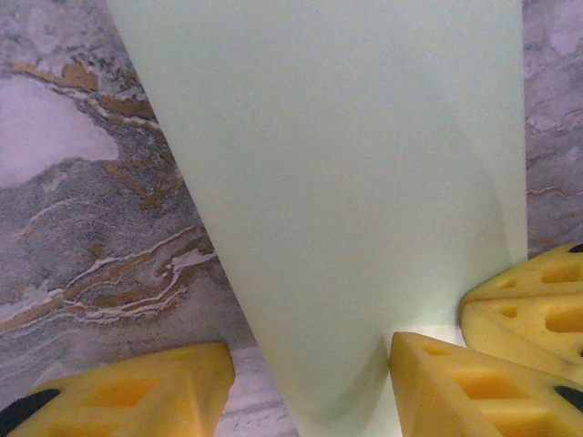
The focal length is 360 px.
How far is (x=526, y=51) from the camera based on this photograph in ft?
0.305

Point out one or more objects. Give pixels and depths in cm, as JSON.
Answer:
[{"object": "paper", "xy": [346, 164], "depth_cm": 8.3}]

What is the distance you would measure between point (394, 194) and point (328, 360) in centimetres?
4.9

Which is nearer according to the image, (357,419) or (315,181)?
(315,181)

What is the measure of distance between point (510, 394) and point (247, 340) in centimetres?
5.8

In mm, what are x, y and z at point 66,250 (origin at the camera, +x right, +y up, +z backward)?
(-46, -6, -71)

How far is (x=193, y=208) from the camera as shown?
0.077m

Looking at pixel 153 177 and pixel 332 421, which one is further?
pixel 332 421

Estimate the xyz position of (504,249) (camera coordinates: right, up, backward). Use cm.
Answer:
(6.6, -1.0, -11.2)

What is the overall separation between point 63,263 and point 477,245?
0.108 m

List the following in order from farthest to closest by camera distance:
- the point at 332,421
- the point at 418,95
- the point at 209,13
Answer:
the point at 332,421, the point at 418,95, the point at 209,13

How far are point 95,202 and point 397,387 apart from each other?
3.18 inches

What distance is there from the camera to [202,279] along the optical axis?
82 mm

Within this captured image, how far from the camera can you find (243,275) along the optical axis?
3.30 inches

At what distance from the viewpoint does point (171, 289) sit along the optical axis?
0.264 feet

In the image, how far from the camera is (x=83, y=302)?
7.5 cm

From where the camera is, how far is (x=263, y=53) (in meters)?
0.069

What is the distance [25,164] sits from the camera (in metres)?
0.064
